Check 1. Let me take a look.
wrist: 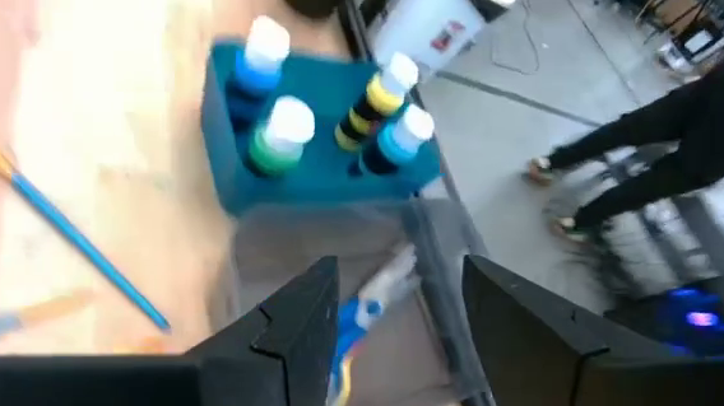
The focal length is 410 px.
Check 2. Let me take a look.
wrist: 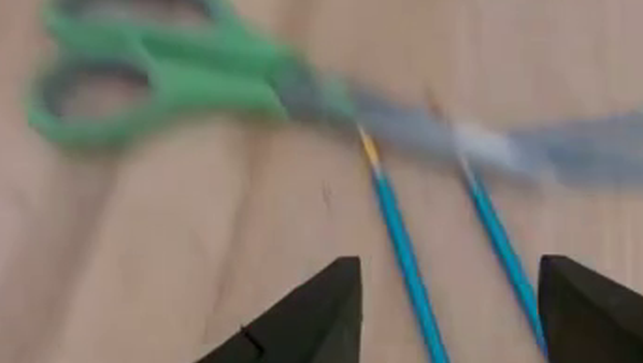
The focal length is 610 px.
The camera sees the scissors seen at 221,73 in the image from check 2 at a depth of 0.7 ft.
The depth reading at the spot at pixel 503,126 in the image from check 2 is 0.7 ft.
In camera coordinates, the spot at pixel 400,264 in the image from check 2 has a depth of 0.6 ft.
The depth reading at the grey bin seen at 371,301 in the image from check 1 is 1.1 ft.
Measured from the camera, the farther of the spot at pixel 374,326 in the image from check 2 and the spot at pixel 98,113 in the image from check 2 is the spot at pixel 98,113 in the image from check 2.
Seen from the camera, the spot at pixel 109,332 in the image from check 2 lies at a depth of 0.6 ft.
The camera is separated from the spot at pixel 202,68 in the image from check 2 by 0.7 ft.
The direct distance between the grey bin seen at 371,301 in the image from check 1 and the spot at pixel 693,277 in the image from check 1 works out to 7.8 ft.
